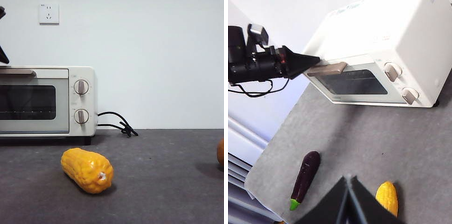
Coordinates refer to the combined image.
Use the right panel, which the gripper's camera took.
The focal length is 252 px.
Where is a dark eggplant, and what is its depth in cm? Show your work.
Pixel: (304, 176)
Edges: (294, 210), (315, 151)
Apparent span = √((315 − 294)² + (210 − 151)²) = 63 px
Real span ≈ 16.5 cm
Depth = focal length × real span ÷ apparent span = 252 × 16.5 ÷ 63 = 66.0 cm
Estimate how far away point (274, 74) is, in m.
0.56
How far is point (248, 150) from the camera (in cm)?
157.8
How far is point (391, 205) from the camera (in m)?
0.48
